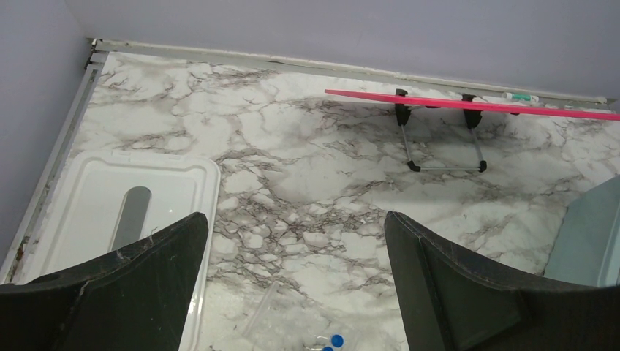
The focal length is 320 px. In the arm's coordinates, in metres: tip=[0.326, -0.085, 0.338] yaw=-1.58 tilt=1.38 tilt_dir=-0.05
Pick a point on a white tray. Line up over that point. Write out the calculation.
White tray: at (80, 212)
Spot straight below the gripper: (265, 307)
Error right in the image: about -0.259 m
Error up in the image: about 0.116 m
Image right, in the arm's axes = (cos(yaw), sin(yaw)) = (cos(-1.58), sin(-1.58)) = (-0.009, -1.000)
Image up, in the arm's axes = (-sin(yaw), cos(yaw)) = (1.000, -0.009)
Move = error right * image right + error up * image up = -0.259 * (-0.009, -1.000) + 0.116 * (1.000, -0.009) = (0.118, 0.258) m
Target = tip + move = (0.326, -0.085) + (0.118, 0.258) = (0.444, 0.173) m
Length of the move = sqrt(0.118^2 + 0.258^2) = 0.284 m
Already lined up (within 0.02 m)? 0.284 >= 0.02, so no
